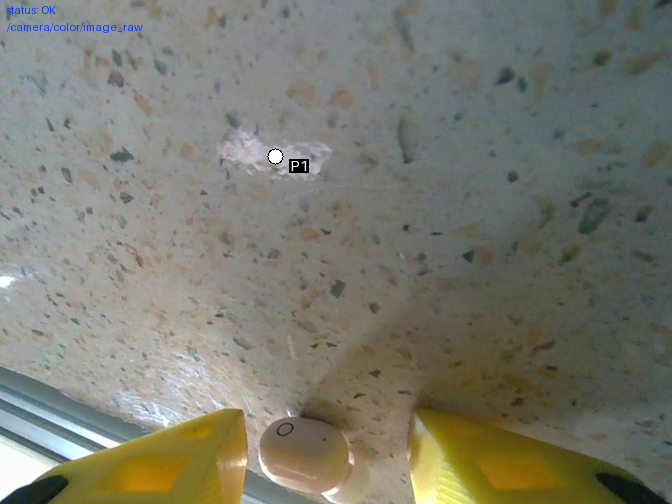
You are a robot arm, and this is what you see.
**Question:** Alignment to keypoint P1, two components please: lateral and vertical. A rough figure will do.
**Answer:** left by 9mm; up by 58mm

